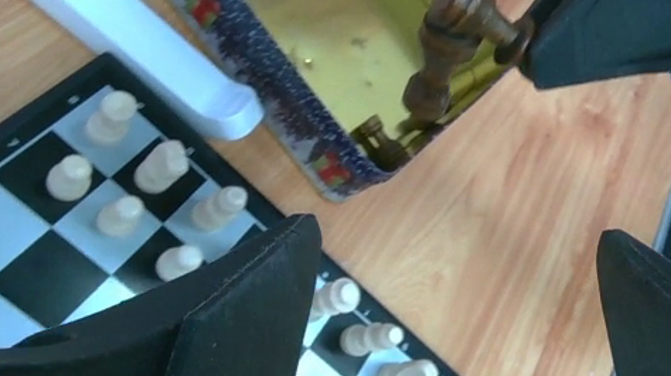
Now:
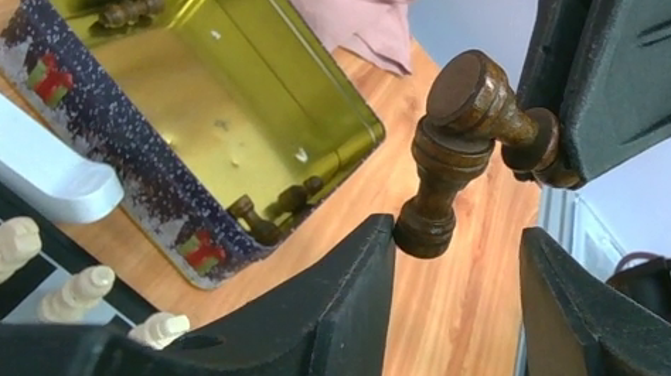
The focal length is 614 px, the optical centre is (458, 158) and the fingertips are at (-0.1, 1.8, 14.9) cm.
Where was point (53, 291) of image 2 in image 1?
[202, 201]
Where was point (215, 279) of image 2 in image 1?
[343, 194]
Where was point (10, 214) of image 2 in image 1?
[170, 131]
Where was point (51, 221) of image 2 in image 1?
[203, 137]
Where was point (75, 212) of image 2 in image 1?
[223, 131]
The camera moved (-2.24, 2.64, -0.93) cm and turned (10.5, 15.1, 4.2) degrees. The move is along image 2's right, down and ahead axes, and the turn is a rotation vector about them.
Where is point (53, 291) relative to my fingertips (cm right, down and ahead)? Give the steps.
Same point in image 1: (202, 201)
Lens distortion: small
Without the rotation = (202, 201) rotated by (-10.5, -15.1, -4.2) degrees = (-23, 365)
Disparity in x = -23 - 53 = -76 px
Pixels from centre = -23 - 458 = -481 px
Depth = (focal length * move right - pixels from centre * move ahead) / disparity = (614 * (-2.24) - (-481) * (-0.93)) / (-76) = (-1375.36 - 447.33) / (-76) = -1822.69 / (-76) = 24.0 cm
Right of the camera ≈ -16.0 cm
Down from the camera ≈ 5.3 cm
Offset = (right, down, depth) - fingertips = (-16.0, 5.3, 24.0) - (-0.1, 1.8, 14.9) = (-15.9, 3.5, 9.1) cm
Between the fingers? no
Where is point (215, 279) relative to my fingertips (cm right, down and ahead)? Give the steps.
Same point in image 1: (343, 194)
Lens distortion: small
Without the rotation = (343, 194) rotated by (-10.5, -15.1, -4.2) degrees = (163, 335)
Disparity in y = 335 - 279 = 56 px
Pixels from centre = 335 - 158 = 177 px
Depth = (focal length * move down - pixels from centre * move ahead) / disparity = (614 * 2.64 - 177 * (-0.93)) / 56 = (1620.96 - (-164.61)) / 56 = 1785.57 / 56 = 31.9 cm
Right of the camera = (x - centre x) * depth / focal length = (215 - 458) * 31.9 / 614 = -12.6 cm
Down from the camera = (y - centre y) * depth / focal length = (279 - 158) * 31.9 / 614 = 6.3 cm
Offset = (right, down, depth) - fingertips = (-12.6, 6.3, 31.9) - (-0.1, 1.8, 14.9) = (-12.5, 4.5, 17.0) cm
Between the fingers? no
